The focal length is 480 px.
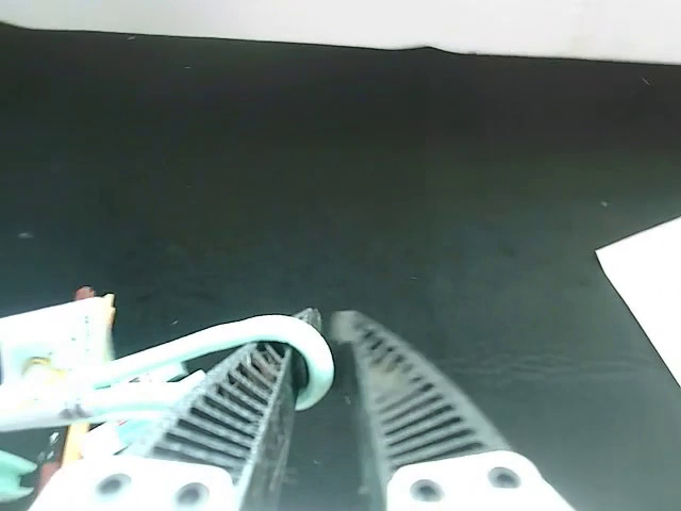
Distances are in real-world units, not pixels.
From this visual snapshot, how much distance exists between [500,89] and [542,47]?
0.297 feet

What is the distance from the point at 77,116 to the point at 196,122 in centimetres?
10.9

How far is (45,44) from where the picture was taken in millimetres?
485

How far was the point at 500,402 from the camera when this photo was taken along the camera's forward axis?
0.352 meters

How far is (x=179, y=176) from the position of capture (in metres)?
0.422

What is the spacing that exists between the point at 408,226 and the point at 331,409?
16.4 cm

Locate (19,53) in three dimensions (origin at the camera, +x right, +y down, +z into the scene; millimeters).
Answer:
(-335, -202, 477)

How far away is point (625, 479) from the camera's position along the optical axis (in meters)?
0.335

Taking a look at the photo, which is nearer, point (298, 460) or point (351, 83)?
point (298, 460)

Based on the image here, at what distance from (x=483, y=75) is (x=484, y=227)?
18.2 cm

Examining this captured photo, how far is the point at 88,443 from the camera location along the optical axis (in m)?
0.317

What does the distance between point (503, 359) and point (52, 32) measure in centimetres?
53.9

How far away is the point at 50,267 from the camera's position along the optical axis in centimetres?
37.7

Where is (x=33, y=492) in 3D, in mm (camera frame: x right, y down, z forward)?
(-210, 154, 311)

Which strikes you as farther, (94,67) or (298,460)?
(94,67)

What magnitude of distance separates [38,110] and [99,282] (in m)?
0.197

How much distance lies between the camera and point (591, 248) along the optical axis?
412mm

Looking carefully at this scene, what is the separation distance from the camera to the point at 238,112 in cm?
45.8

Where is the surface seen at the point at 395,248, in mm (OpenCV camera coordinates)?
(34, -6, 401)

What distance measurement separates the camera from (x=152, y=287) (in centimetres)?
37.4
